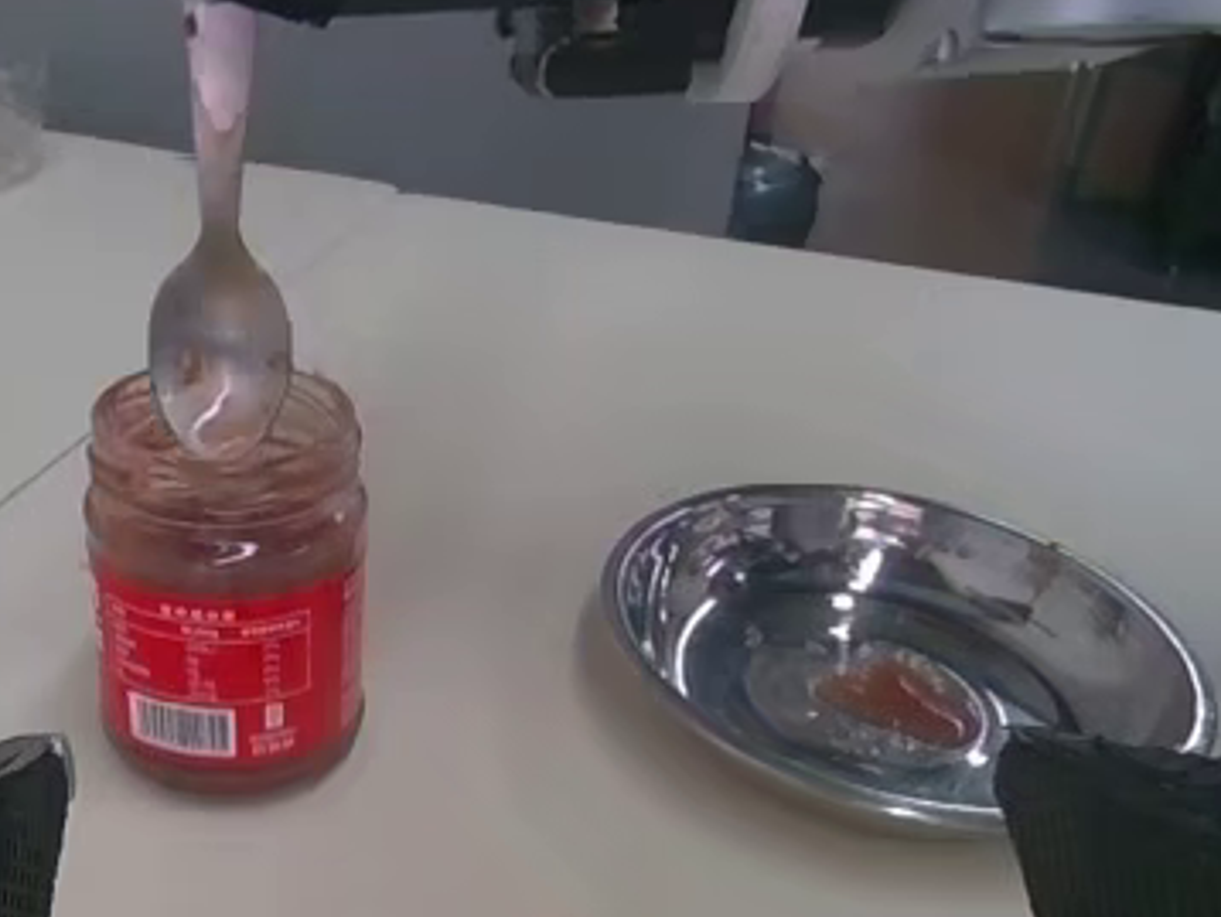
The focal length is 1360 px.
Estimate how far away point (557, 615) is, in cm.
35.4
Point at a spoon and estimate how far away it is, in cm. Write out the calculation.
Pixel: (223, 332)
Edge pixels: (219, 5), (219, 458)
Apparent size = 458 - 5 = 453 px
Physical size ≈ 7.6 cm
Distance = focal length · physical size / apparent size = 1360 · 7.6 / 453 = 22.8 cm
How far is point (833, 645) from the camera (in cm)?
33.9
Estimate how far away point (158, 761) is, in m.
0.280
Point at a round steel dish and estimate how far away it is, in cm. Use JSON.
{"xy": [758, 594], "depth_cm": 35.1}
